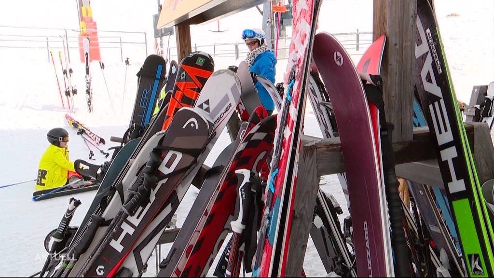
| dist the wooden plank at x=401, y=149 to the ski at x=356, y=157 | 0.26 m |
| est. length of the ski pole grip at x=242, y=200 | 0.21 m |
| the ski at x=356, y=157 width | 0.11 m |
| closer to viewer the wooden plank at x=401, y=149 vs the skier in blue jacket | the wooden plank |
